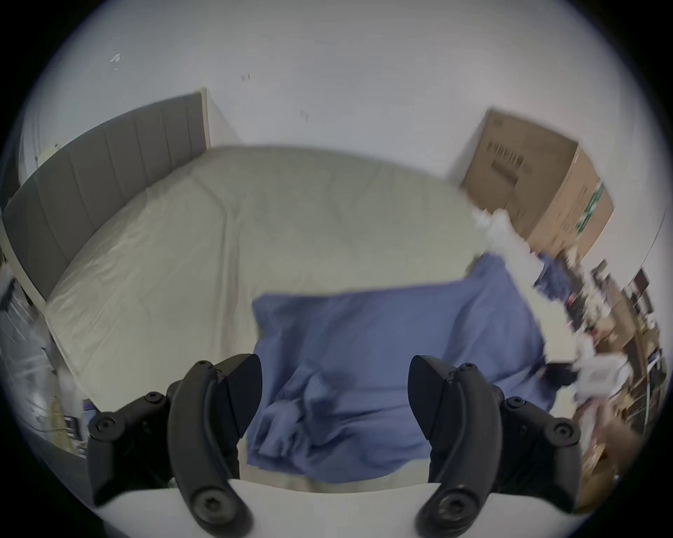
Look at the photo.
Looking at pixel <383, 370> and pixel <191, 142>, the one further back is pixel <191, 142>.
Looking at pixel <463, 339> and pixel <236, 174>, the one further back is pixel <236, 174>.
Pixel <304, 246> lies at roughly 381 mm from the camera.
